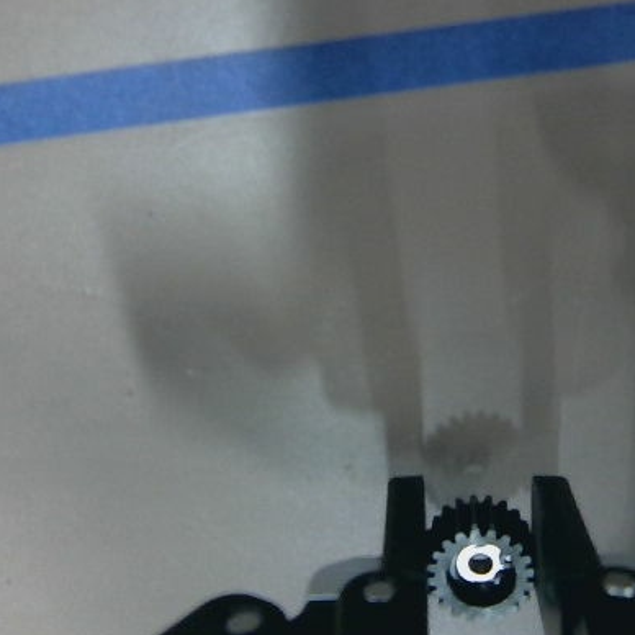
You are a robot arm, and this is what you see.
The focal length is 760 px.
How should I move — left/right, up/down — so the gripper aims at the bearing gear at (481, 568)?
Right by 0.0 in and down by 0.1 in
